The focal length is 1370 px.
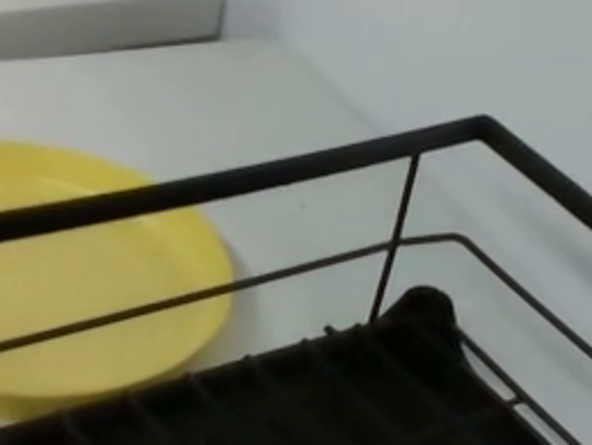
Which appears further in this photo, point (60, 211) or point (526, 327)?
point (526, 327)

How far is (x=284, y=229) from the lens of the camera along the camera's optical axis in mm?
640

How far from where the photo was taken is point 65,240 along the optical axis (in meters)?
0.603

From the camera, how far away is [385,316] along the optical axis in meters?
0.597

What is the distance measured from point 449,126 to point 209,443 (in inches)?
6.34

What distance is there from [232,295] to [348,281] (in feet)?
0.192

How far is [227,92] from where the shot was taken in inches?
28.35

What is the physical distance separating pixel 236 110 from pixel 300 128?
1.33 inches

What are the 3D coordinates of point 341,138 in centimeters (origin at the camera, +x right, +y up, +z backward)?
(2.4, 4.3, -71.0)

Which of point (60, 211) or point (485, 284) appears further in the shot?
point (485, 284)

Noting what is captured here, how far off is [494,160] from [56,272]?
25.0cm

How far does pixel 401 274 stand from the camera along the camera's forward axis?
25.01 inches

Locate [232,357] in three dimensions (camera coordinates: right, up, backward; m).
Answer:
(-0.027, -0.057, -0.577)

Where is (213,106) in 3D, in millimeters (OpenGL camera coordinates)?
(-42, 59, -708)

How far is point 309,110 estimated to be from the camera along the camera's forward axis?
72.2 cm

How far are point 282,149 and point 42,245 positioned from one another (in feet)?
0.480

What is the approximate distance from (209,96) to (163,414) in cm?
22.8

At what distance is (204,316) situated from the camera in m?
0.586

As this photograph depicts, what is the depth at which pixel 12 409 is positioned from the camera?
0.525 metres

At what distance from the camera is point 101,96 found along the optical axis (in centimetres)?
69.3
